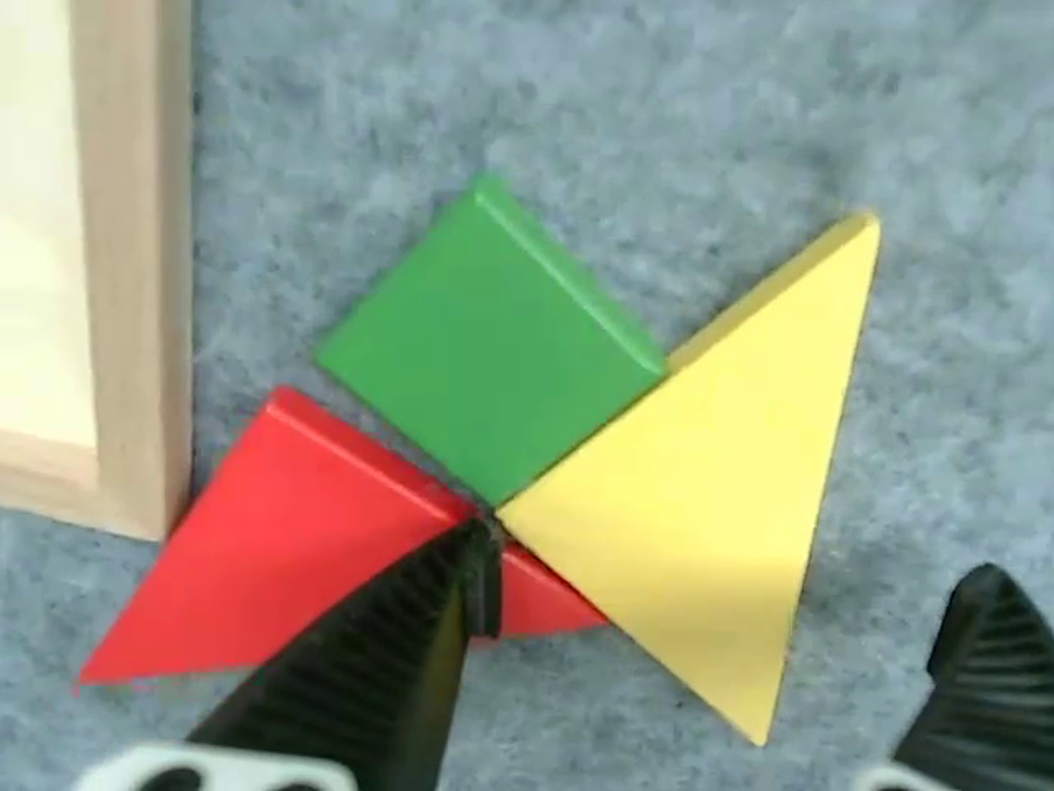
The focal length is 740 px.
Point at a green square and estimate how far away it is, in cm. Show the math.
Position in the image: (486, 338)
Endpoints: (398, 264), (578, 444)
Apparent size = √((578 − 398)² + (444 − 264)²) = 255 px
Physical size ≈ 3.5 cm
Distance = focal length × physical size ÷ apparent size = 740 × 3.5 ÷ 255 = 10.2 cm
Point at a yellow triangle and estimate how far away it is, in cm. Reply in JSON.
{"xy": [725, 496], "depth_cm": 10.9}
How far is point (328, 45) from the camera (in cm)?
9.2
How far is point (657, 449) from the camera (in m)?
0.106
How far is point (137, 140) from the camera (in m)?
0.090
